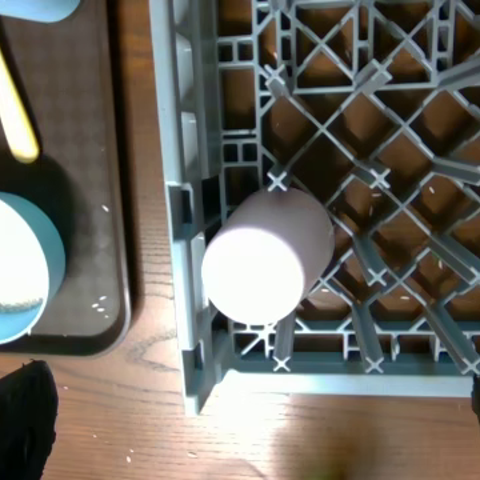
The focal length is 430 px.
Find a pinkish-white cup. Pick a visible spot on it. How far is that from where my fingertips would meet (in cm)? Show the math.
Where the fingertips would meet: pixel (256, 396), depth ≈ 9.5 cm
Pinkish-white cup: pixel (262, 260), depth ≈ 22.6 cm
Forward = object depth - fingertip depth = 22.6 - 9.5 = 13.1 cm
Right of the fingertips ≈ 0.3 cm
Down from the fingertips ≈ -2.3 cm
Total distance = √(forward² + right² + down²) = √(13.1² + 0.3² + (-2.3)²) = 13.3 cm
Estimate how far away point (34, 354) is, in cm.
37.0
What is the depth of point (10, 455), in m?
0.082
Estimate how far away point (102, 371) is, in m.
0.375
